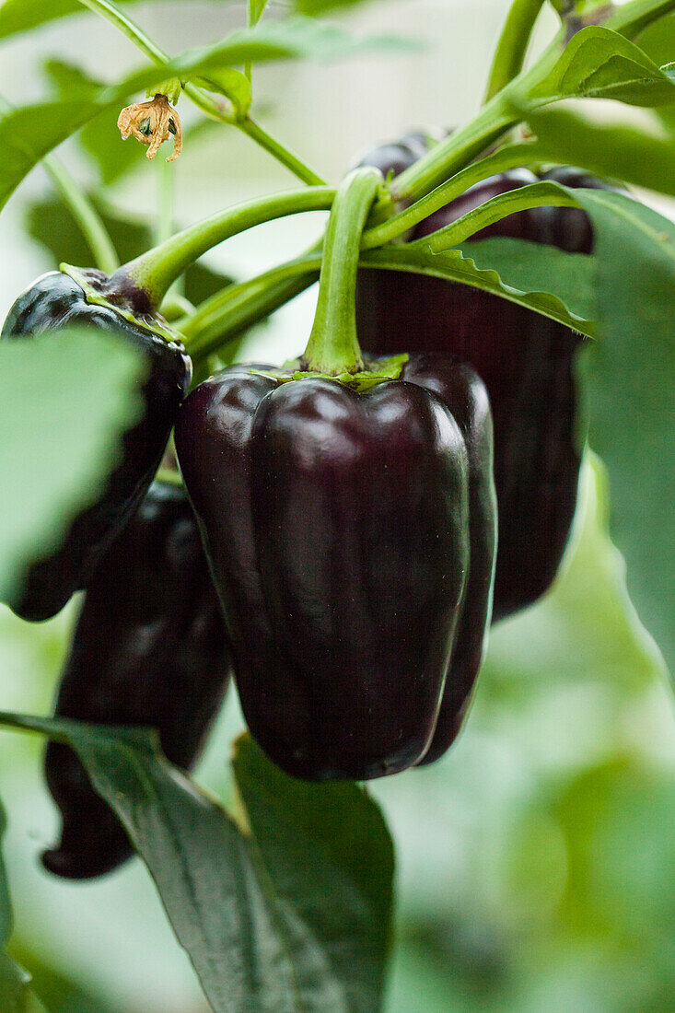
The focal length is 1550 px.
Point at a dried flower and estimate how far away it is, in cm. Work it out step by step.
Location: (152, 124)
Edge pixels: (122, 110), (181, 141)
Span in the image = sqrt((181 - 122)^2 + (141 - 110)^2) = 67 px
Real span ≈ 1.4 cm
Depth = focal length * real span / span in the image = 1550 * 1.4 / 67 = 32.4 cm
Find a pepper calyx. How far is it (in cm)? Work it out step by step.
Location: (344, 378)
Edge pixels: (250, 371), (401, 368)
Span in the image = sqrt((401 - 250)^2 + (371 - 368)^2) = 151 px
Real span ≈ 3.1 cm
Depth = focal length * real span / span in the image = 1550 * 3.1 / 151 = 31.8 cm
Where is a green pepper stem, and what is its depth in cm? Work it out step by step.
Location: (208, 237)
Edge pixels: (112, 287), (328, 186)
Span in the image = sqrt((328 - 112)^2 + (287 - 186)^2) = 238 px
Real span ≈ 4.7 cm
Depth = focal length * real span / span in the image = 1550 * 4.7 / 238 = 30.6 cm
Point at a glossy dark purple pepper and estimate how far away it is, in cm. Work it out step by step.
Location: (503, 368)
Edge pixels: (405, 142), (547, 588)
Span in the image = sqrt((547 - 405)^2 + (588 - 142)^2) = 468 px
Real span ≈ 10.7 cm
Depth = focal length * real span / span in the image = 1550 * 10.7 / 468 = 35.4 cm
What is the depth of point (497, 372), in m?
0.35
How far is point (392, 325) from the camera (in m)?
0.34
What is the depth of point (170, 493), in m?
0.35
